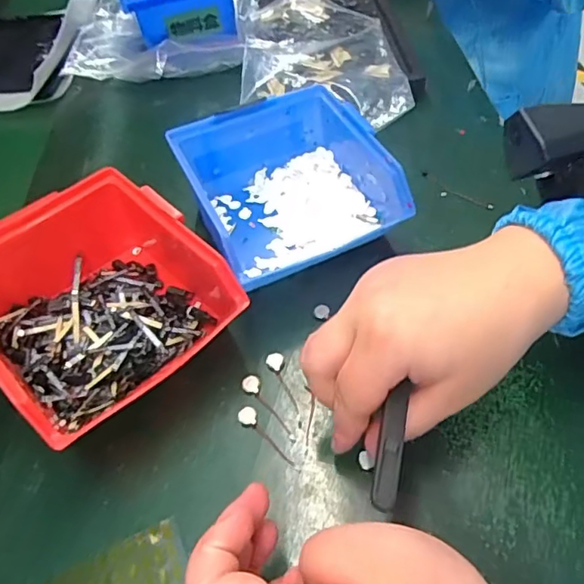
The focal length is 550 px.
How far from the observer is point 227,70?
0.550 metres

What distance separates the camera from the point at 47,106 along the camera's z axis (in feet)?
1.800

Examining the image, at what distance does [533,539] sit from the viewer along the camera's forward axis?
0.254 metres

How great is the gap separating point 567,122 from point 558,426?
6.14 inches

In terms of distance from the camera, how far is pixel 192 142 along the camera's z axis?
0.387 meters

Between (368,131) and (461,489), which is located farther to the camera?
(368,131)

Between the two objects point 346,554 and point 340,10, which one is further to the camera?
point 340,10

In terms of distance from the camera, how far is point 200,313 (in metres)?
0.348

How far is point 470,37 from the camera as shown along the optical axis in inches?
28.39

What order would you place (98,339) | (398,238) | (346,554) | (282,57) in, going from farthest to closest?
(282,57) > (398,238) > (98,339) > (346,554)

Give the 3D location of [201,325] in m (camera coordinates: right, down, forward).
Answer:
(-0.054, 0.020, 0.341)

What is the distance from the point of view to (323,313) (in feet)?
1.148

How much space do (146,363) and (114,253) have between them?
10.1 centimetres

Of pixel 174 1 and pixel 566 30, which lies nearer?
pixel 174 1

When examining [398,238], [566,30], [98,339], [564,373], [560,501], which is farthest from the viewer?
[566,30]

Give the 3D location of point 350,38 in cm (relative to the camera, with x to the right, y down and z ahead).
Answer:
(5.7, -24.9, 53.3)

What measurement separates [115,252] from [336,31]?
0.318 meters

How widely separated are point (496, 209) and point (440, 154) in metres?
0.070

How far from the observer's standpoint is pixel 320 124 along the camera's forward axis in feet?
1.373

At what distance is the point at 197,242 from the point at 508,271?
166 mm

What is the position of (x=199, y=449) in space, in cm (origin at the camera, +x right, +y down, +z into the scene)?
(-4.9, 8.4, 30.3)

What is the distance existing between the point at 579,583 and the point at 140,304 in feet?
0.896

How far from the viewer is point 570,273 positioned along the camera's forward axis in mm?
232
